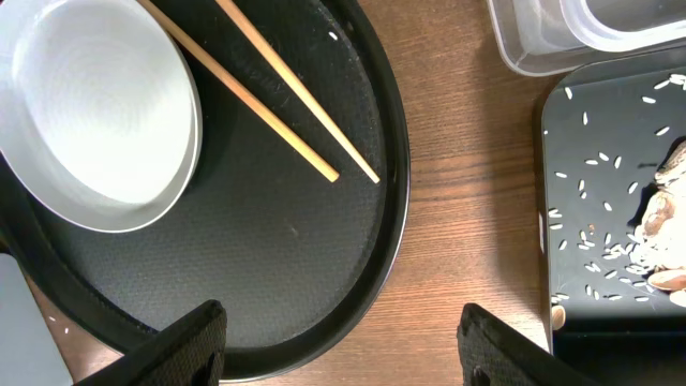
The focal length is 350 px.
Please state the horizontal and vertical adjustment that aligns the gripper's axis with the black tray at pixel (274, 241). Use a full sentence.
Aligning the claw with the black tray at pixel (274, 241) in the gripper's frame takes 0.052 m left and 0.076 m down.
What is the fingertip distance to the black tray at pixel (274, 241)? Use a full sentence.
From the fingertips, the distance to the black tray at pixel (274, 241) comes to 0.183 m.
